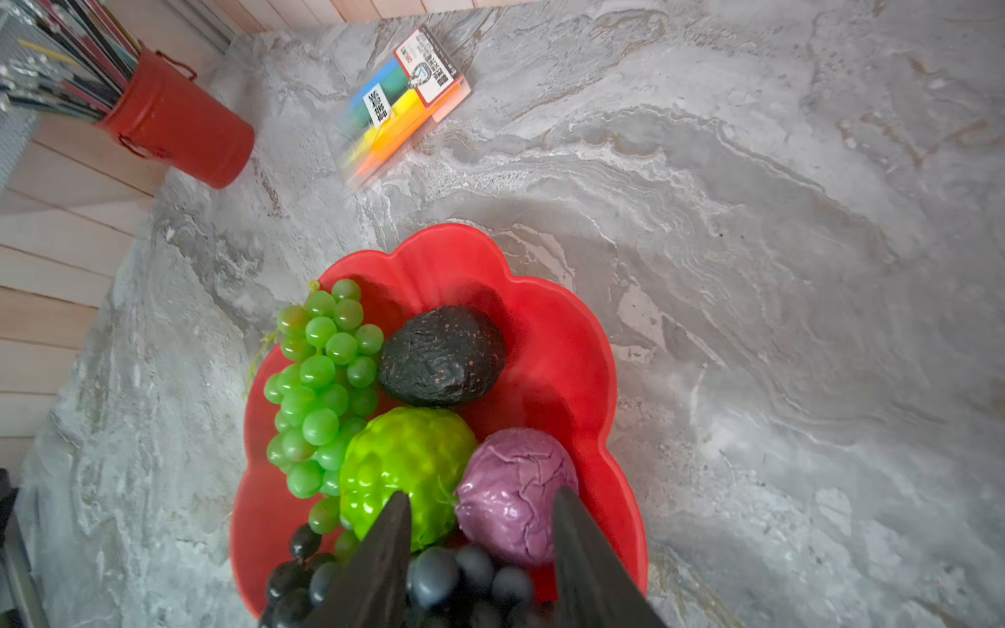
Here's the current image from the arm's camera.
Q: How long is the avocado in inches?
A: 2.9
